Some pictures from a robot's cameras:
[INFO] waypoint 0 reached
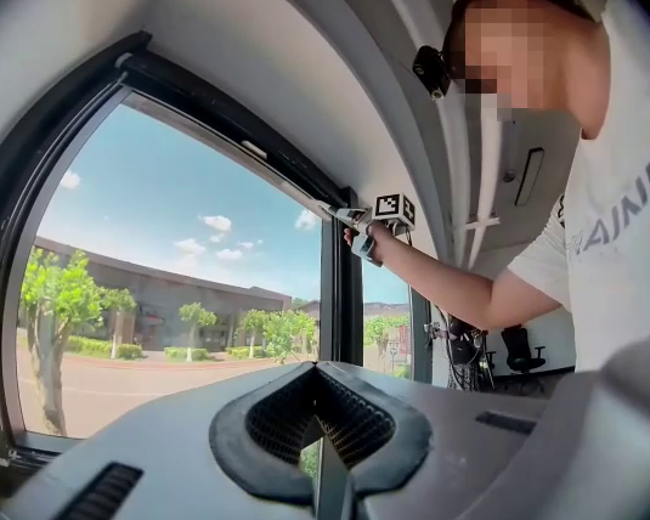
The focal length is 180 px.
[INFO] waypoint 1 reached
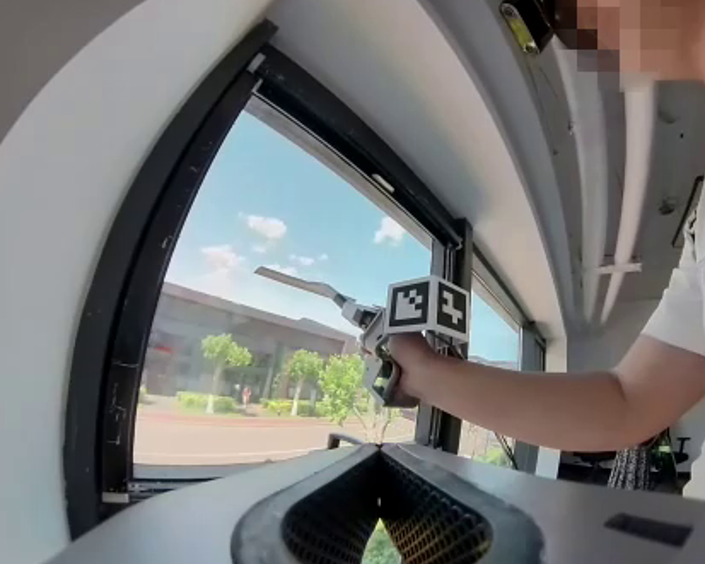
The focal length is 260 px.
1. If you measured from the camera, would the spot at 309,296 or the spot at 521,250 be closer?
The nearer one is the spot at 309,296.
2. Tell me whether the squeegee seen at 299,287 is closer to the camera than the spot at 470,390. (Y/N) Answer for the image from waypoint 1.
N.
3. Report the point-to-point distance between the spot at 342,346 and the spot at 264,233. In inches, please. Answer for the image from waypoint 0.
Roughly 17.7 inches.
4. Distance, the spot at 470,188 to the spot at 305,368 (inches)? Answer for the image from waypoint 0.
The distance is about 63.0 inches.
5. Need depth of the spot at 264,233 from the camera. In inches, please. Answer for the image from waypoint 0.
20.5 inches.
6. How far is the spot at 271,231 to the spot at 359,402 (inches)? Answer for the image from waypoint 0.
I get 21.0 inches.
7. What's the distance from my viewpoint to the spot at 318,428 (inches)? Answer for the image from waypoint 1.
The depth is 20.9 inches.
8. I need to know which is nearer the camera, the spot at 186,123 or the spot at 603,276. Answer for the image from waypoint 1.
Looks like the spot at 186,123.
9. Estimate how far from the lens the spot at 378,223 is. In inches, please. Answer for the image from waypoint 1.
Close to 30.3 inches.
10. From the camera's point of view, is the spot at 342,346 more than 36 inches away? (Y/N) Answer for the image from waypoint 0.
N.
